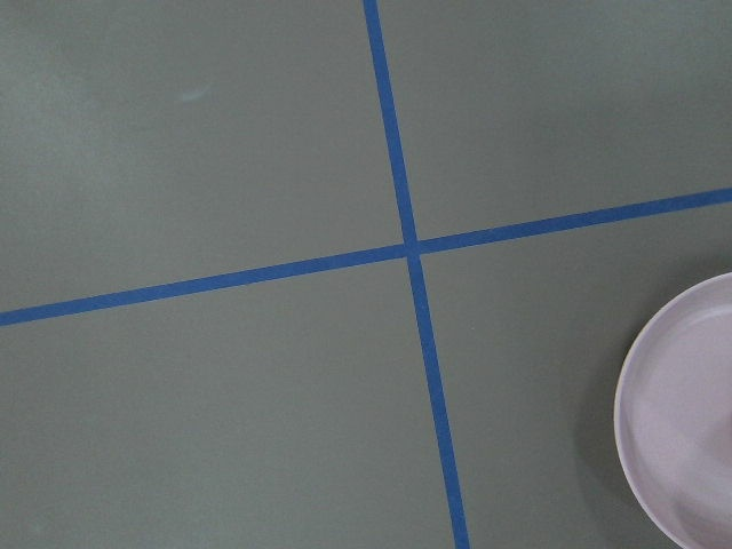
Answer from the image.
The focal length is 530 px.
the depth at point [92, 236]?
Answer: Approximately 396 mm
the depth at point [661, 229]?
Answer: Approximately 382 mm
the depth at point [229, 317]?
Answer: Approximately 389 mm
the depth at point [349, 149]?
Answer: Approximately 392 mm
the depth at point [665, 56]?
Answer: Approximately 388 mm
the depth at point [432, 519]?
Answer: Approximately 378 mm
